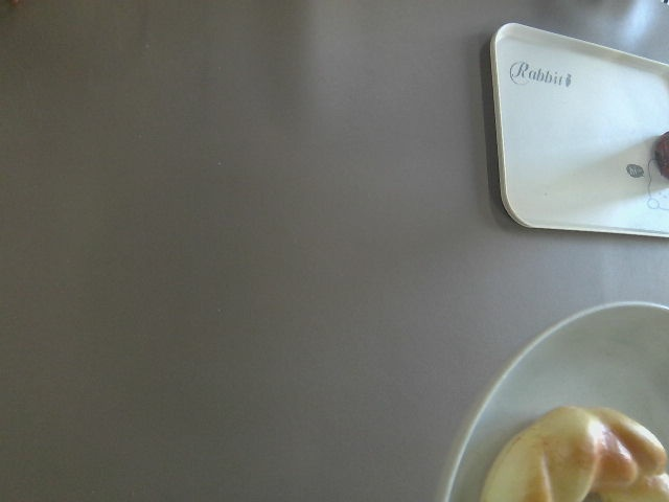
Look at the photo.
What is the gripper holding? Nothing that can be seen; no gripper is clearly visible.
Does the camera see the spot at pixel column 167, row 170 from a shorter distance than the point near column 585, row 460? no
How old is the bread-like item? The photo can't show how old it is.
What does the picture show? A grey surface with part of a white tray at the upper right and a pale round dish holding a shiny, bread-like item at the lower right.
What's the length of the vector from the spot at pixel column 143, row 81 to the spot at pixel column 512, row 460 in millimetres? 358
